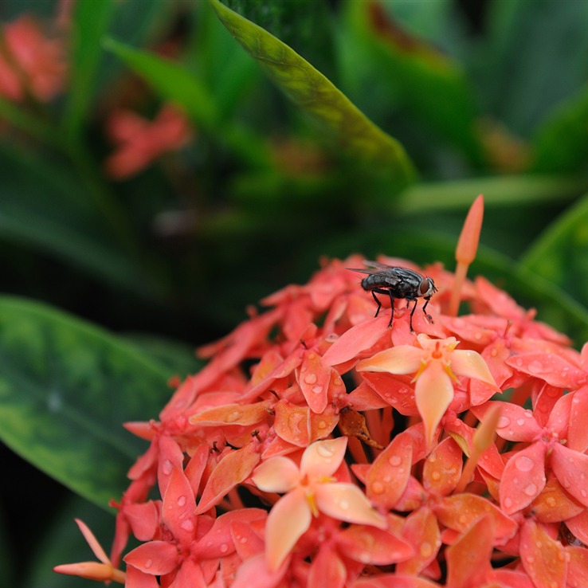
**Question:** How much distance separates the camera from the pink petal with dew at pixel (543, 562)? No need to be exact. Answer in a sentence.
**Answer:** Seen from the camera, the pink petal with dew at pixel (543, 562) lies at a depth of 5 inches.

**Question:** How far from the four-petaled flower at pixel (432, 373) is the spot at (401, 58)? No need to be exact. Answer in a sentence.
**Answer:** Between the spot at (401, 58) and the four-petaled flower at pixel (432, 373), the distance is 4 inches.

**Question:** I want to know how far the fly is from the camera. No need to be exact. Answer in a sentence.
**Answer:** In this image, the depth of the fly is roughly 5 inches.

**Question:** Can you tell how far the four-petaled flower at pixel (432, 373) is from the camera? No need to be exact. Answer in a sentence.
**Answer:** The range from the camera to the four-petaled flower at pixel (432, 373) is 5 inches.

